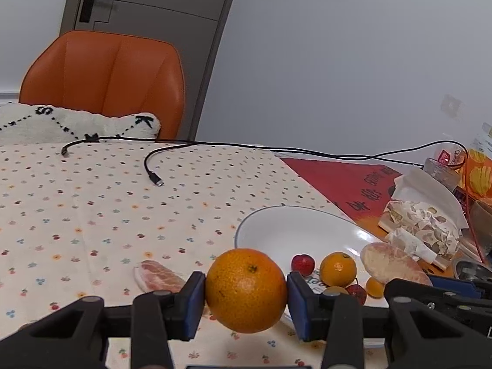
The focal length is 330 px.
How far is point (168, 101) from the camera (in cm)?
79.2
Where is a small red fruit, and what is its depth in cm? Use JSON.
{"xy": [302, 262], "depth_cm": 31.4}
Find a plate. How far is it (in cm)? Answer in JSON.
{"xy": [283, 233], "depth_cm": 35.9}
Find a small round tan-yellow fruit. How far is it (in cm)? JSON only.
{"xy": [245, 283], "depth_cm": 13.7}
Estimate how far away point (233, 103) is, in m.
1.59
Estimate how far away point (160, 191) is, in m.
0.40
